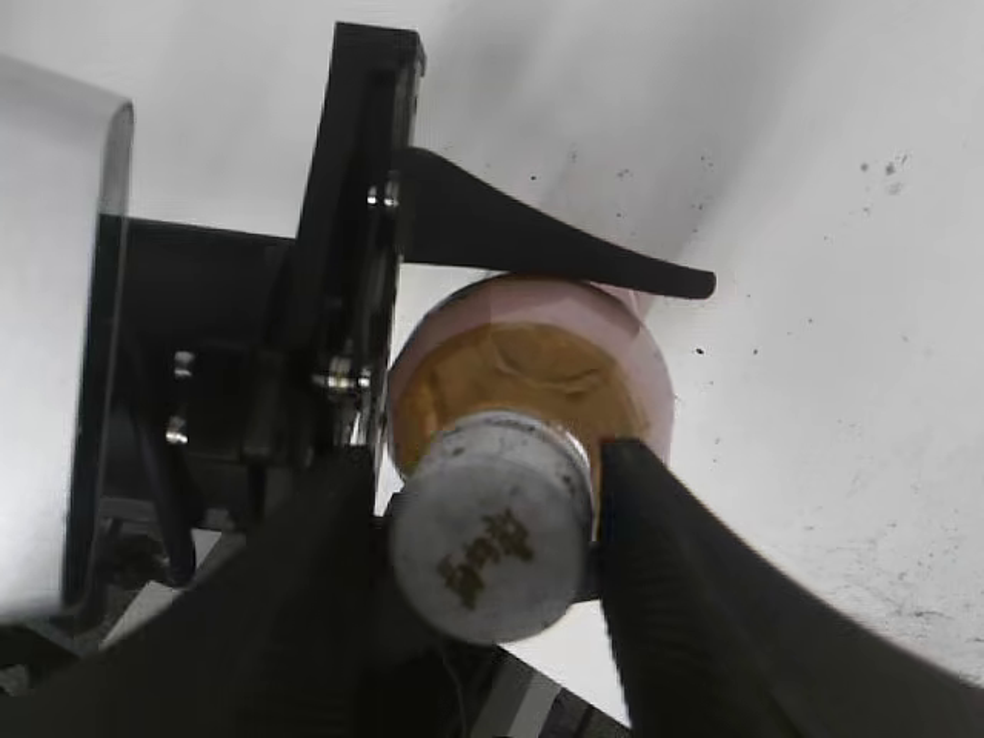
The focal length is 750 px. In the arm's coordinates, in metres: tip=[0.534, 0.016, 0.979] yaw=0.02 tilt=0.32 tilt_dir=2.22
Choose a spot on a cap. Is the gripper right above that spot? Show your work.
Cap: pixel (492, 540)
Going straight down, the gripper lands at: (488, 499)
Error right in the image ≈ 0.003 m
Error up in the image ≈ 0.000 m
Image right, in the arm's axes = (cos(yaw), sin(yaw)) = (cos(0.02), sin(0.02)) = (1.000, 0.020)
Image up, in the arm's axes = (-sin(yaw), cos(yaw)) = (-0.020, 1.000)
Move = error right · image right + error up · image up = 0.003 · (1.000, 0.020) + 0.000 · (-0.020, 1.000) = (0.003, 0.000) m
New position = tip + move = (0.534, 0.016) + (0.003, 0.000) = (0.537, 0.016) m
Length of the move = √(0.003² + 0.000²) = 0.003 m
Lined up (within 0.02 m)? 0.003 < 0.02, so yes
